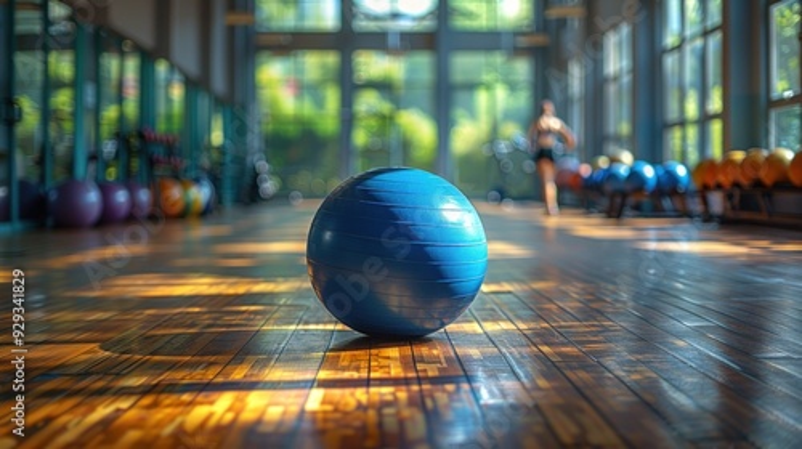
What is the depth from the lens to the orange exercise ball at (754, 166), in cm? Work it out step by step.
Edges: (759, 147), (746, 185)
Real span across the view ≈ 38.9 cm
Span in the image = √((759 - 746)² + (185 - 147)²) = 40 px
Focal length ≈ 880 px
Distance = focal length × real span / span in the image = 880 × 38.9 / 40 = 855.8 cm
